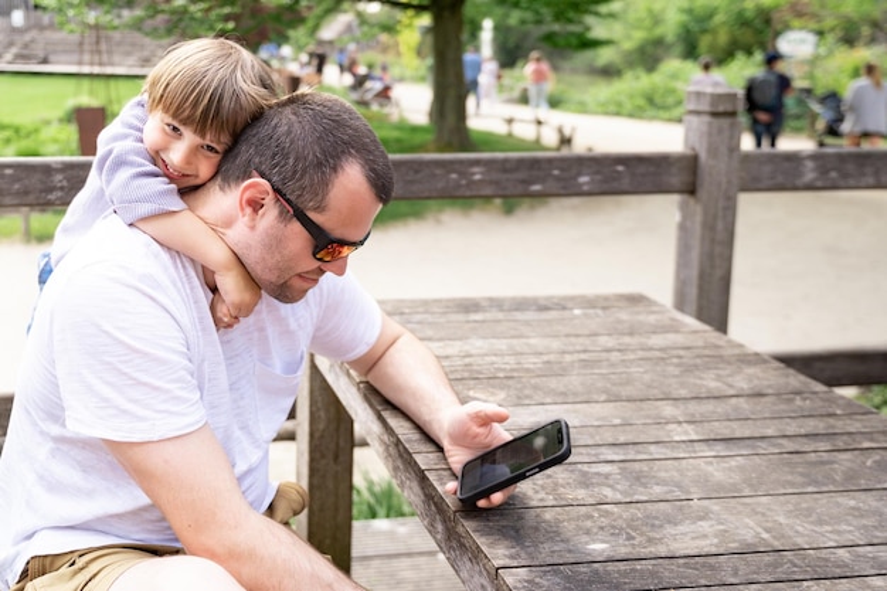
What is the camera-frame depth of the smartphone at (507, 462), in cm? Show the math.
Edge pixels: (457, 489), (570, 435)
Real size parallel to the image plane ≈ 19.1 cm
Apparent size = √((570 - 457)² + (489 - 435)²) = 125 px
Focal length ≈ 1240 px
Distance = focal length · real size / apparent size = 1240 · 19.1 / 125 = 189.5 cm
